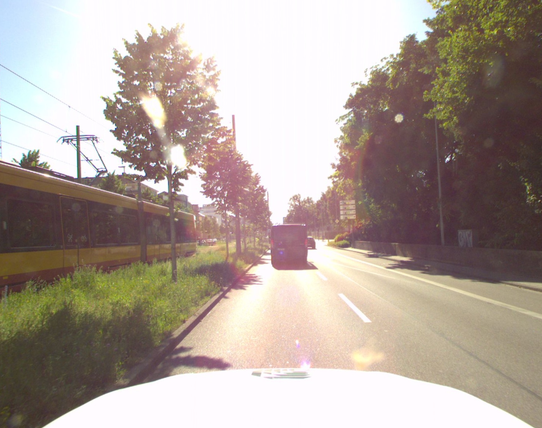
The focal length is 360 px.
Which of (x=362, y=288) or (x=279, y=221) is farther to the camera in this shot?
(x=279, y=221)

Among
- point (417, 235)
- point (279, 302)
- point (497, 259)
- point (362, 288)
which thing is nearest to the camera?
point (279, 302)

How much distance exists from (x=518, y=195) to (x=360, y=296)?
7.83 metres

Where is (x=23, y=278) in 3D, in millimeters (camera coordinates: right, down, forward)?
(-6084, 1584, 8814)

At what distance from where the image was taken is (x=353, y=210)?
4163 cm

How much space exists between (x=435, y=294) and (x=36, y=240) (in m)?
10.5

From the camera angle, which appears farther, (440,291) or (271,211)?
(271,211)

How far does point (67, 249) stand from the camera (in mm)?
10699

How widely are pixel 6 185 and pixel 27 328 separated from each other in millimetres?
4700

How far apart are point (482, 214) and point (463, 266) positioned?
2247 millimetres

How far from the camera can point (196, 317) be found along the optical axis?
6322mm

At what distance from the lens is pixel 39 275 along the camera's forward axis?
9.44m

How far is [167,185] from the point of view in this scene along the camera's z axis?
33.5 feet

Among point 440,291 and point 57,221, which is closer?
point 440,291

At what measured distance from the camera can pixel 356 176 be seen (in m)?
26.7

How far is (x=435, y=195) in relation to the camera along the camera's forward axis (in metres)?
20.2

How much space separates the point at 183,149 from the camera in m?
10.0

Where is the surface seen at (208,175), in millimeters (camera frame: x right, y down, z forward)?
(-3357, -1982, 19319)

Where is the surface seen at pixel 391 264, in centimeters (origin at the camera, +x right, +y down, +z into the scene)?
(601, 253, 1774)

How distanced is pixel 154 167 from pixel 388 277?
8527 millimetres

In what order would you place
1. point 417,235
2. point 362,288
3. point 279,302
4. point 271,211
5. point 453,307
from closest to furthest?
point 453,307 < point 279,302 < point 362,288 < point 417,235 < point 271,211

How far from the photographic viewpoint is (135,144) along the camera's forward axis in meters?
9.79

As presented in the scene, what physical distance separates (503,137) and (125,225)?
16.0 m
